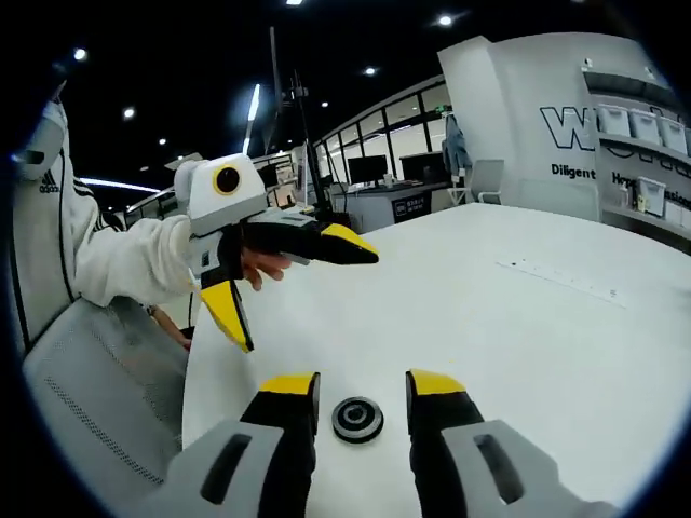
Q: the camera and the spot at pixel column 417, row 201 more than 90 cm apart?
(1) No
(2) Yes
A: (2) Yes
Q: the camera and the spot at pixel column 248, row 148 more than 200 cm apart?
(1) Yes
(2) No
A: (1) Yes
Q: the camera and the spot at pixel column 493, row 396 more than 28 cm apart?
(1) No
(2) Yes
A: (1) No
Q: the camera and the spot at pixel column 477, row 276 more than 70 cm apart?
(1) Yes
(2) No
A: (2) No
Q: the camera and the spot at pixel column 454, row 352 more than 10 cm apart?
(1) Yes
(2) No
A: (1) Yes
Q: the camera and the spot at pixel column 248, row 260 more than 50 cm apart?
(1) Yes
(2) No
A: (2) No
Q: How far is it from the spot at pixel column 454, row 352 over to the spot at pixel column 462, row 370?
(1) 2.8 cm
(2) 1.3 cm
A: (1) 2.8 cm
